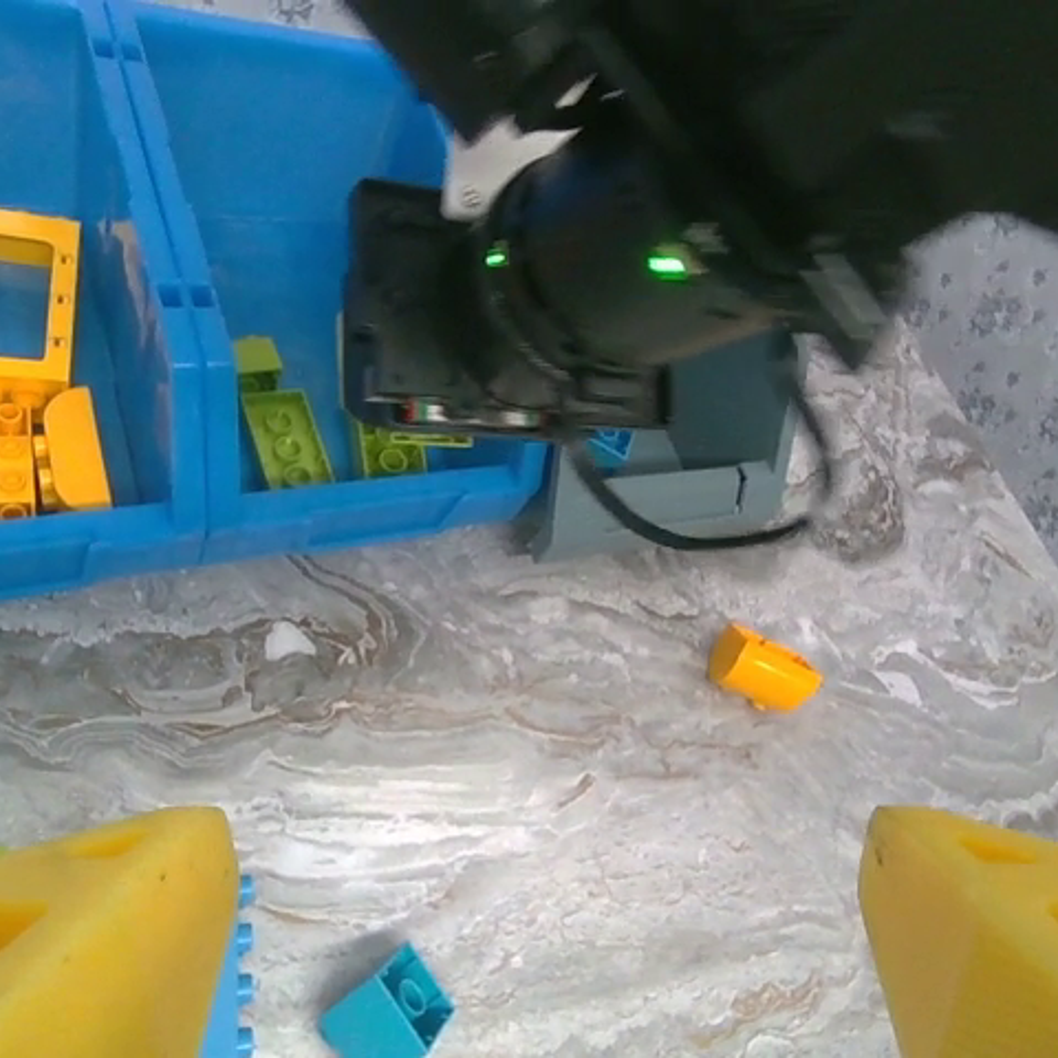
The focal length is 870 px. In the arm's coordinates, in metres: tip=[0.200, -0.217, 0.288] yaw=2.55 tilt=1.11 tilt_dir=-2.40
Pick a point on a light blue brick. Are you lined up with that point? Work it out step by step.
Light blue brick: pixel (386, 1003)
Going straight down, the gripper lands at: (213, 1040)
Error right in the picture ~ 0.052 m
Error up in the picture ~ 0.011 m
Picture right, in the arm's axes = (cos(yaw), sin(yaw)) = (cos(2.55), sin(2.55)) = (-0.830, 0.558)
Picture up, in the arm's axes = (-sin(yaw), cos(yaw)) = (-0.558, -0.830)
Move = error right * picture right + error up * picture up = 0.052 * (-0.830, 0.558) + 0.011 * (-0.558, -0.830) = (-0.049, 0.020) m
Goal = tip + move = (0.200, -0.217) + (-0.049, 0.020) = (0.151, -0.197) m
Distance to move = sqrt((-0.049)**2 + 0.020**2) = 0.053 m
Lined up (within 0.02 m)? 0.053 >= 0.02, so no
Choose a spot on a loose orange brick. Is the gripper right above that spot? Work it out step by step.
Loose orange brick: pixel (765, 668)
Going straight down, the gripper lands at: (213, 1040)
Error right in the picture ~ 0.232 m
Error up in the picture ~ 0.173 m
Picture right, in the arm's axes = (cos(yaw), sin(yaw)) = (cos(2.55), sin(2.55)) = (-0.830, 0.558)
Picture up, in the arm's axes = (-sin(yaw), cos(yaw)) = (-0.558, -0.830)
Move = error right * picture right + error up * picture up = 0.232 * (-0.830, 0.558) + 0.173 * (-0.558, -0.830) = (-0.289, -0.014) m
Goal = tip + move = (0.200, -0.217) + (-0.289, -0.014) = (-0.089, -0.231) m
Distance to move = sqrt((-0.289)**2 + (-0.014)**2) = 0.289 m
Lined up (within 0.02 m)? 0.289 >= 0.02, so no
